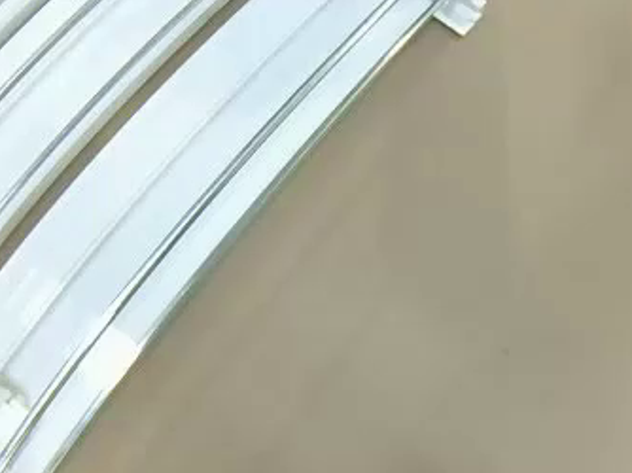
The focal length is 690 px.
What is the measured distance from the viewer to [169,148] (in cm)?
27.1

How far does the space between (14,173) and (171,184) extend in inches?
2.65

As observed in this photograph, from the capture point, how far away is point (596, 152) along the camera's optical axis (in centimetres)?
29.3

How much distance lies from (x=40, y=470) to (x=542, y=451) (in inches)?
7.56

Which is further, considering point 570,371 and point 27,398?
point 570,371

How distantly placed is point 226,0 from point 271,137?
0.073 meters

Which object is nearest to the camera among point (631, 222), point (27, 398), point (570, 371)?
point (27, 398)

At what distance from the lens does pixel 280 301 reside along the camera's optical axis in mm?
262

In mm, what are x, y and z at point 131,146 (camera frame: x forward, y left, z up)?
(270, 74, 37)

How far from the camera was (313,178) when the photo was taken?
0.914 feet

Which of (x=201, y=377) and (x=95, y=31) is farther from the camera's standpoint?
(x=95, y=31)

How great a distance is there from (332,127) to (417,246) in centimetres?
6.0

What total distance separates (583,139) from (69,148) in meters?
0.222

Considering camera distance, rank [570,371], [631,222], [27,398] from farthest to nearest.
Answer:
[631,222] → [570,371] → [27,398]

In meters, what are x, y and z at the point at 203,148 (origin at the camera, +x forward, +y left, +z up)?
(0.272, 0.045, 0.035)

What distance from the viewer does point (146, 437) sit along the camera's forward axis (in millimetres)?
243

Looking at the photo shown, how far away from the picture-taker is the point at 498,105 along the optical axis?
0.296 m

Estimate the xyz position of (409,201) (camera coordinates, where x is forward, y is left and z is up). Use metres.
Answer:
(0.279, -0.038, 0.014)

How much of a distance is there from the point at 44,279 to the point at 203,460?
0.301 feet

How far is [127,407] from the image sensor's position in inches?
9.67

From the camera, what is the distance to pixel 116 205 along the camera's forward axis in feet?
0.860

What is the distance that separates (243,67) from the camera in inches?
11.18

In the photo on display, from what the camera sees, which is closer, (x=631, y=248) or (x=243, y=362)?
(x=243, y=362)
